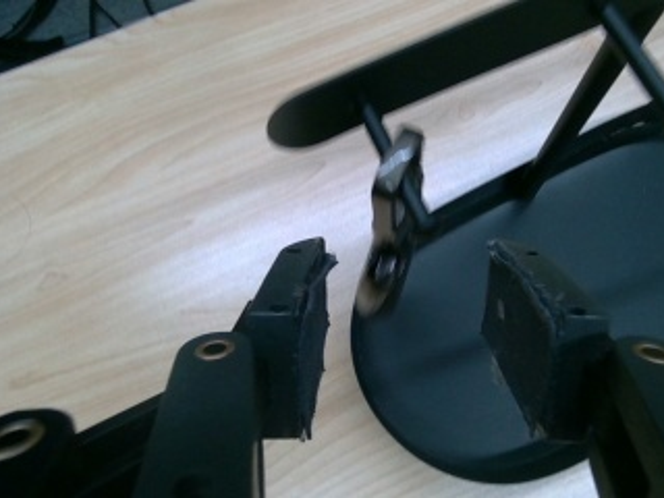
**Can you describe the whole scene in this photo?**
A black stand with bars and a rounded base sits on a light wood-grain surface, and a shiny dark metallic item hangs from one of its rods. Two black gripper fingers reach in from the bottom of the view. Some dark cables are visible in the top left corner.

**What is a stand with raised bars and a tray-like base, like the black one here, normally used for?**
It is normally used for hanging or holding small items such as jewellery or accessories.

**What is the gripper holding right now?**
Nothing; its fingers are open.

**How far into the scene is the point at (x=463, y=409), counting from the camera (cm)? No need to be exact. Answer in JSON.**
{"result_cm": 26}

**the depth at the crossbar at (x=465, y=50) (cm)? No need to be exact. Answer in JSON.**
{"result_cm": 11}

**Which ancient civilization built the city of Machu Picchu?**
The Inca civilization built Machu Picchu.

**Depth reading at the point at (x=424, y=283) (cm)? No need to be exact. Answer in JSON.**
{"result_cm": 28}

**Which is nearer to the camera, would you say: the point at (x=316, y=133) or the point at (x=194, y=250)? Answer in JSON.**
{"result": "point at (x=316, y=133)"}

